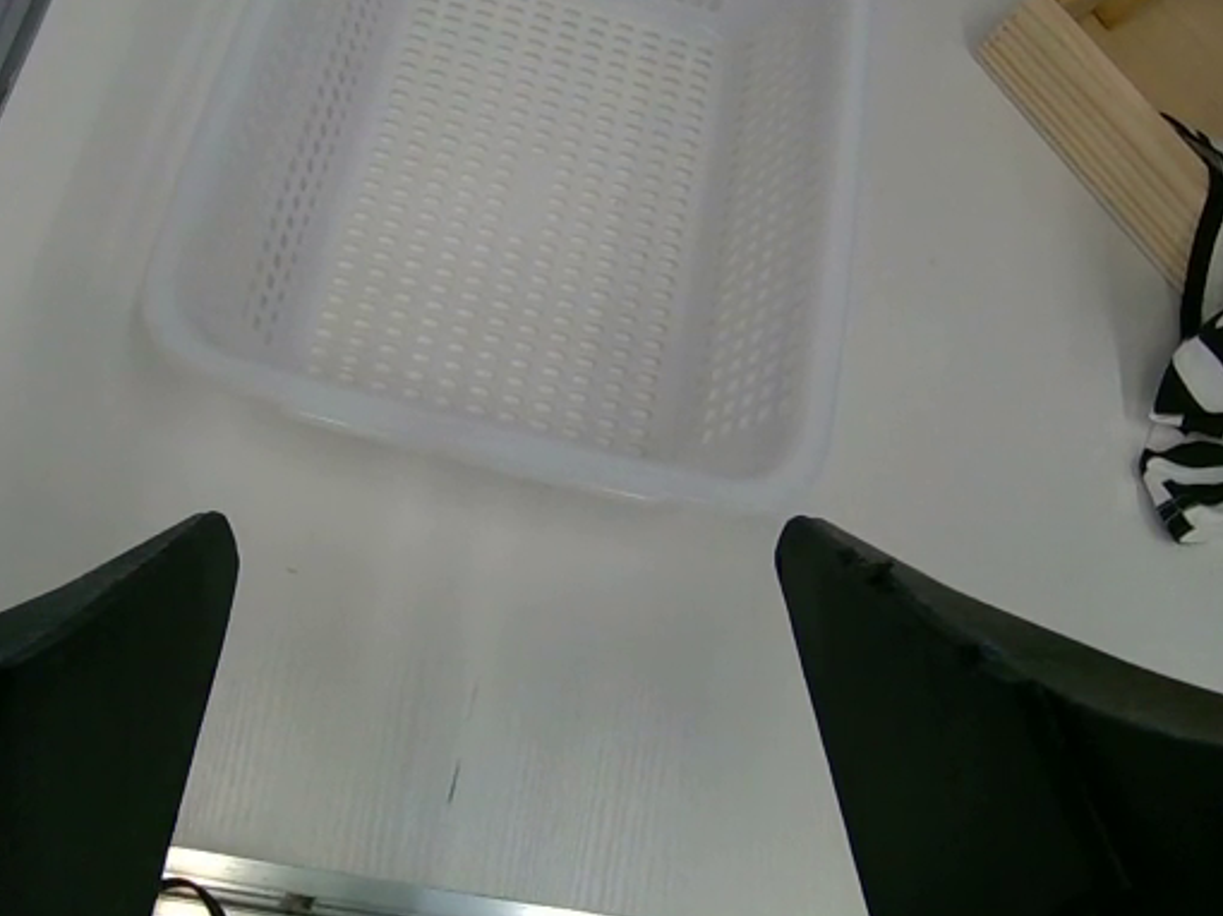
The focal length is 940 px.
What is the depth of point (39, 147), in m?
0.46
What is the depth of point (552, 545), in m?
0.44
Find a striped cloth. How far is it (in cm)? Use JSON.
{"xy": [1219, 447], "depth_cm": 48.2}
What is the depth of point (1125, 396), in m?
0.51
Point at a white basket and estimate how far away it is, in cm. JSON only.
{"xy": [514, 217], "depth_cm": 48.4}
